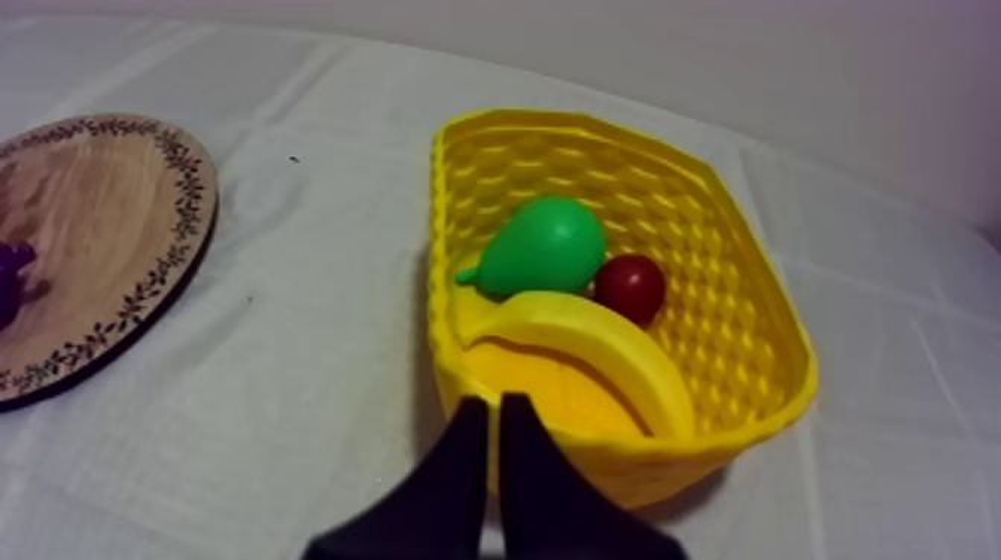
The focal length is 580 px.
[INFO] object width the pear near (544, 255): 7.1 cm
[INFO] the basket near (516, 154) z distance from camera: 34.0 cm
